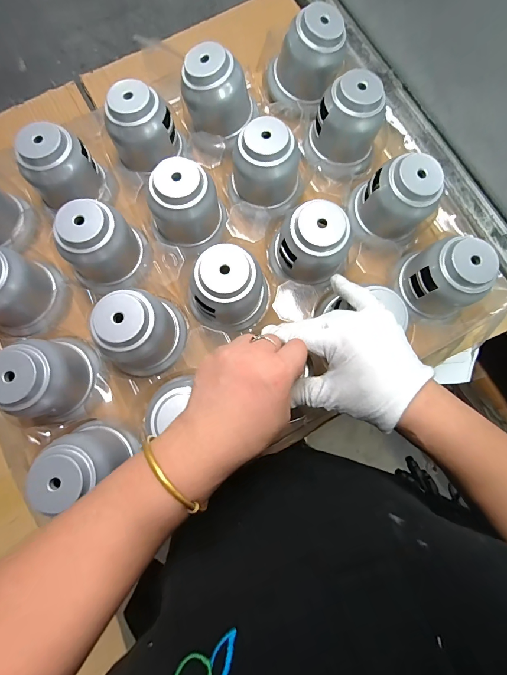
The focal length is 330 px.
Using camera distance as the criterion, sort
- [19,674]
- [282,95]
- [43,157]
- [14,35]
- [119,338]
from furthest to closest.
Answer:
[14,35] → [282,95] → [43,157] → [119,338] → [19,674]

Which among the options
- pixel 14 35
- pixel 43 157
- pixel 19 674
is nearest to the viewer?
pixel 19 674

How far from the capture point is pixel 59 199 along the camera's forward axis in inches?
15.52

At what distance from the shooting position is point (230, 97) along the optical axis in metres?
0.387

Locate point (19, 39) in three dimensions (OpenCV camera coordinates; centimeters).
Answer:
(-42.8, -54.5, 60.7)

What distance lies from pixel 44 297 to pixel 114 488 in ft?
0.857

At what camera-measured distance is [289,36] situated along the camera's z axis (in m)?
0.386

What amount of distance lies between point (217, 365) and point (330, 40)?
0.395m

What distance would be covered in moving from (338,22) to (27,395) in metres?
0.513

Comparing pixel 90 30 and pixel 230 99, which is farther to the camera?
pixel 90 30

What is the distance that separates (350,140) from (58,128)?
32.2cm

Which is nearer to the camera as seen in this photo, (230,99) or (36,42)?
(230,99)

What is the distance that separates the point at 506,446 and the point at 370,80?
0.377 m

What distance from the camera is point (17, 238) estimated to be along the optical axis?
38.2cm

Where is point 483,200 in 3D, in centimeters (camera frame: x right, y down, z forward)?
(35.8, -21.4, 51.9)

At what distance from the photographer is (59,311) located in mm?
387

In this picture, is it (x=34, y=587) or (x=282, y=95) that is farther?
(x=282, y=95)

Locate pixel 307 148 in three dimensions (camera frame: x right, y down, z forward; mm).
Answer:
(68, -238, 418)

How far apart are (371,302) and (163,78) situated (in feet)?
1.434

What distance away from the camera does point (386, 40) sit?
60.2 centimetres

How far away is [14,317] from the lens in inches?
14.11

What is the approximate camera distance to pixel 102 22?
0.615 metres

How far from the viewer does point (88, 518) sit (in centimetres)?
19.6
